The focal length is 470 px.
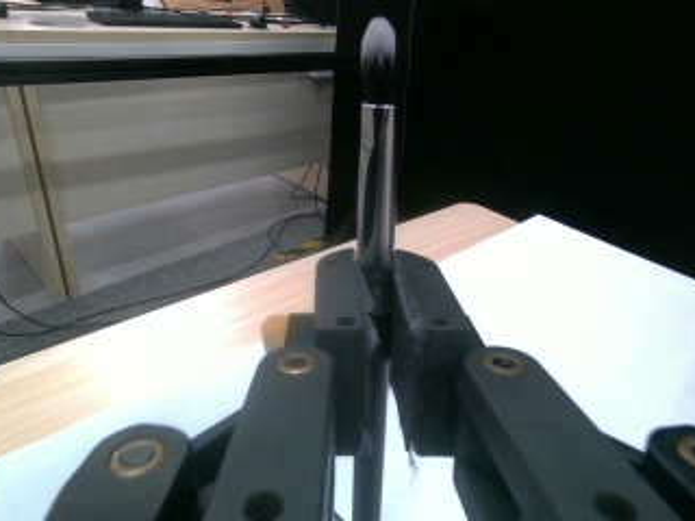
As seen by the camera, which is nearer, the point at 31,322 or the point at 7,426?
the point at 7,426

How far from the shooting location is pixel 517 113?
4.196 feet

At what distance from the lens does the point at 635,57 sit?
3.417ft

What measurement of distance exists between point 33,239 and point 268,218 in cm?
90.3

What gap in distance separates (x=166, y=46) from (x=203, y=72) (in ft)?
1.07

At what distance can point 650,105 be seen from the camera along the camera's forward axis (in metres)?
1.04

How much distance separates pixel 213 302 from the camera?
40.3cm

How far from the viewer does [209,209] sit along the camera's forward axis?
6.265 feet

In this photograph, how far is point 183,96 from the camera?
1.39 m

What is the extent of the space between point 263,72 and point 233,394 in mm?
956

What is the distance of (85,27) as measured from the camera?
1.14 m

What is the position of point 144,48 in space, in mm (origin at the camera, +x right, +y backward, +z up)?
(-509, -1153, 530)

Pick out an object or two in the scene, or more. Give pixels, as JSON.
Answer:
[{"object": "upright brush", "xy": [374, 153]}]

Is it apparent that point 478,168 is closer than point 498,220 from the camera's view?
No

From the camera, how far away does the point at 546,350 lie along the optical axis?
1.225 ft

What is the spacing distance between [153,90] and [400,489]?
53.35 inches

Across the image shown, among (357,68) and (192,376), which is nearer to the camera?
(192,376)

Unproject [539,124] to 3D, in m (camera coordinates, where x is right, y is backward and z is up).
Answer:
(0.498, -1.240, 0.353)
